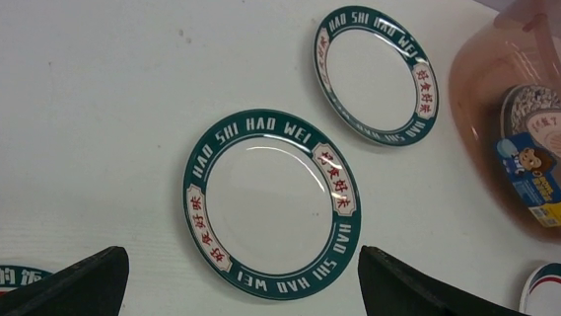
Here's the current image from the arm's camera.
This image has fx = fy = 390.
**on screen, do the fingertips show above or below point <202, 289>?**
above

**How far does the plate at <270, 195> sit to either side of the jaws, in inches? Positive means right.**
0.8

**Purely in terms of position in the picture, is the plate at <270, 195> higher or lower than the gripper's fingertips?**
higher

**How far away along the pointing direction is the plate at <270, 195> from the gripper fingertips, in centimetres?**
18.8

